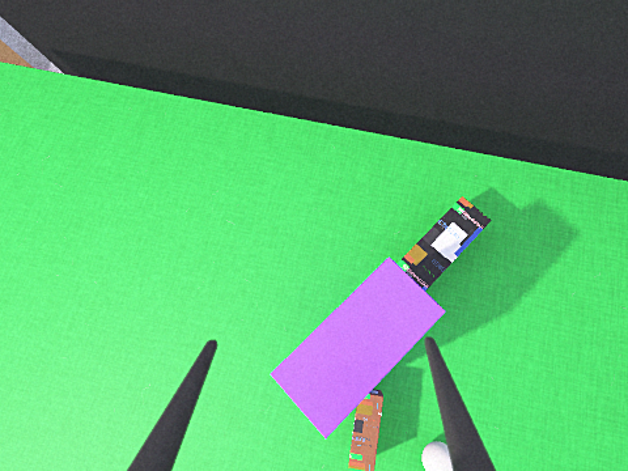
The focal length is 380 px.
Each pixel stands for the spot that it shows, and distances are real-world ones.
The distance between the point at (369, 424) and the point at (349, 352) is 18.7 cm.
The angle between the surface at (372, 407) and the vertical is 90 deg.
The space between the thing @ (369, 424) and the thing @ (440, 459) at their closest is 6.0 cm.
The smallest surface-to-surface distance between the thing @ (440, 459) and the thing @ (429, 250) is 17.4 cm.
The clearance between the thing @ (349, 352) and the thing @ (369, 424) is 0.7 cm.
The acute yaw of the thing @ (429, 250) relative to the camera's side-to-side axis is 44 deg.
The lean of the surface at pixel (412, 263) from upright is 90 deg.
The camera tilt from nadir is 17 deg.
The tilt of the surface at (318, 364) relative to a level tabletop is 0 deg.
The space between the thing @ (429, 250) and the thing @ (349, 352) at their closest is 1.9 cm.
